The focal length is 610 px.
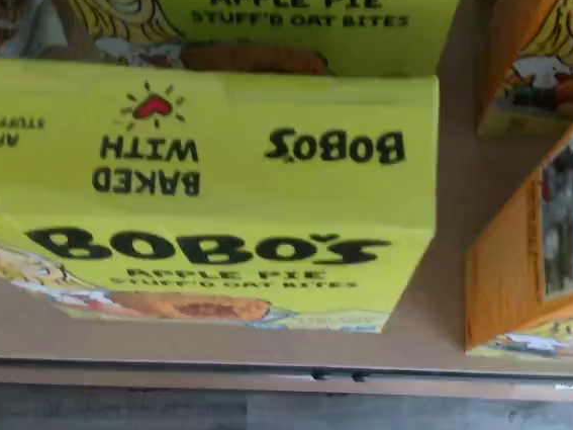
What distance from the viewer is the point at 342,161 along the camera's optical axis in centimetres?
16.3

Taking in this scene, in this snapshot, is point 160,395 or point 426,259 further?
point 160,395

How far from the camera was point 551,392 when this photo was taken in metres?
0.879

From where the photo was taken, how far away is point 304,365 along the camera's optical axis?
299mm

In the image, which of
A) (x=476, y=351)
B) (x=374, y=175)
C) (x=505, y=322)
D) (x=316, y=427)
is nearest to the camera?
(x=374, y=175)

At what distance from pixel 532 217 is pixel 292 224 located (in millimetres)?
87

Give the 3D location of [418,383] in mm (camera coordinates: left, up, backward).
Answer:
(-195, -248, -894)

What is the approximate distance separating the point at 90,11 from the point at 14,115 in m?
0.100

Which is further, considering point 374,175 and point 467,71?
point 467,71

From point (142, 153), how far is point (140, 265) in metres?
0.045

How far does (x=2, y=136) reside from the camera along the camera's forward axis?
0.557ft

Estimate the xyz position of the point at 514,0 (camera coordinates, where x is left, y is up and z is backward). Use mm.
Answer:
(-98, 92, -261)

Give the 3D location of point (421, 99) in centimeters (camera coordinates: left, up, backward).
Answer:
(-3.7, 3.2, -16.7)

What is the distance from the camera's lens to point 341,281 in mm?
208

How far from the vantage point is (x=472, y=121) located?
328 mm

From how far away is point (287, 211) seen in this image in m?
0.161

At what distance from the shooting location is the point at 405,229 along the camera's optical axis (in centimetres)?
16.0

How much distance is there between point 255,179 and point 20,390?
99.2 centimetres

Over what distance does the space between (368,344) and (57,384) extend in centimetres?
85.1

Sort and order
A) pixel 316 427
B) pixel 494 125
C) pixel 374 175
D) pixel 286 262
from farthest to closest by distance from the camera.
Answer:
pixel 316 427
pixel 494 125
pixel 286 262
pixel 374 175

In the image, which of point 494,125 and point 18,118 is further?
point 494,125

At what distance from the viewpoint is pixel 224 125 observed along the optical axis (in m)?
0.167

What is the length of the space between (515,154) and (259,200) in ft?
0.677
